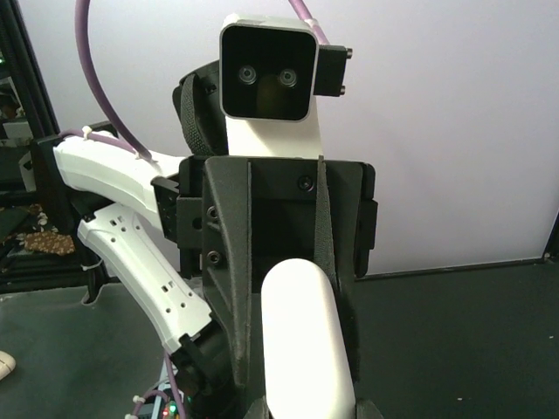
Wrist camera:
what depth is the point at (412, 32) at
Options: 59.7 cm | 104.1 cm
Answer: 59.7 cm
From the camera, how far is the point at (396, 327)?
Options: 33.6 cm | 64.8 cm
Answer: 64.8 cm
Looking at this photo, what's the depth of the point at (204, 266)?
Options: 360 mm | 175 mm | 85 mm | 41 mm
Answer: 175 mm
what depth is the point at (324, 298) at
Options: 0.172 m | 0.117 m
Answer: 0.117 m
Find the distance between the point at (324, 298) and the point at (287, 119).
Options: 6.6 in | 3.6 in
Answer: 3.6 in
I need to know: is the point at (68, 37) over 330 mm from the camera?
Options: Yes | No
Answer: Yes
